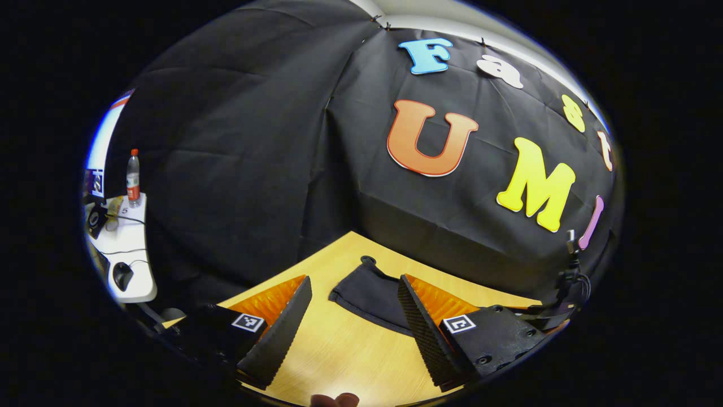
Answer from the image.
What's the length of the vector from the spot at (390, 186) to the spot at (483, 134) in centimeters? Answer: 42.1 cm
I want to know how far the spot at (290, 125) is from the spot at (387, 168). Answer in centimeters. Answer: 40.1 cm
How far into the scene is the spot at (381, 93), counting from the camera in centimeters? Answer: 59.5 cm
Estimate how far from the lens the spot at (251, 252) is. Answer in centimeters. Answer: 64.1 cm
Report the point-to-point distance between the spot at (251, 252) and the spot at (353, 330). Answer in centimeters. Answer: 57.5 cm
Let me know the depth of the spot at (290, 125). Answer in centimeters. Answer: 56.0 cm
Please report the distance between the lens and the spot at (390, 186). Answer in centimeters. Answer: 64.5 cm
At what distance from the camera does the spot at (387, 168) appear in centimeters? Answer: 63.8 cm
